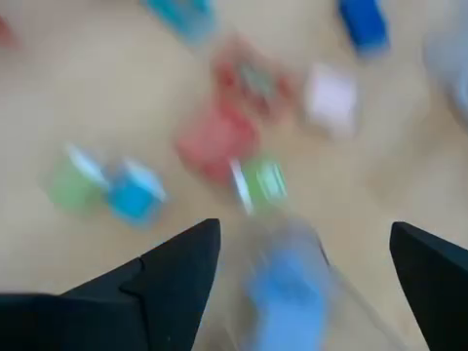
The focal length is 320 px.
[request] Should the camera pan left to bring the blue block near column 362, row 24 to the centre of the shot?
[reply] no
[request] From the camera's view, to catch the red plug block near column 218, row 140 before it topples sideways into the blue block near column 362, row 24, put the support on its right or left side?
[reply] right
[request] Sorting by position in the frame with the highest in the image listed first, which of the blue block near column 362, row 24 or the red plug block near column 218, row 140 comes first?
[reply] the blue block
